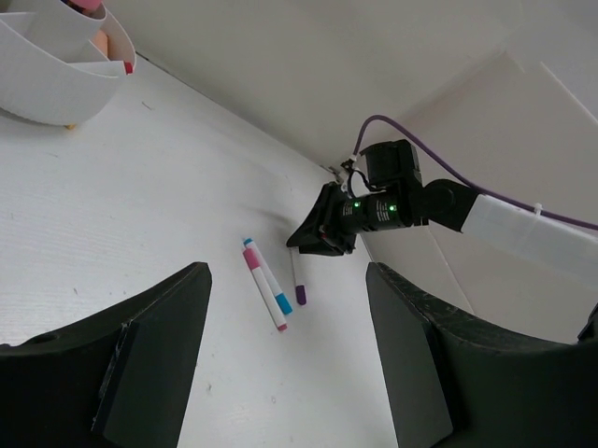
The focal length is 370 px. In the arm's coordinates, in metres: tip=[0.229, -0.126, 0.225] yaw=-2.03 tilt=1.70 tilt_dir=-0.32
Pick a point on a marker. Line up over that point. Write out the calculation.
Marker: pixel (249, 256)
Spot straight below the gripper: (50, 424)
Error right in the picture ≈ 0.139 m
Error up in the picture ≈ 0.262 m
Picture right, in the arm's axes = (cos(yaw), sin(yaw)) = (cos(-2.03), sin(-2.03)) = (-0.443, -0.896)
Picture up, in the arm's axes = (-sin(yaw), cos(yaw)) = (0.896, -0.443)
Move = error right × picture right + error up × picture up = 0.139 × (-0.443, -0.896) + 0.262 × (0.896, -0.443) = (0.173, -0.241) m
Goal = tip + move = (0.229, -0.126) + (0.173, -0.241) = (0.402, -0.367) m
Length of the move = √(0.173² + (-0.241)²) = 0.297 m
Lined up before moving (within 0.02 m)? 0.297 ≥ 0.02, so no
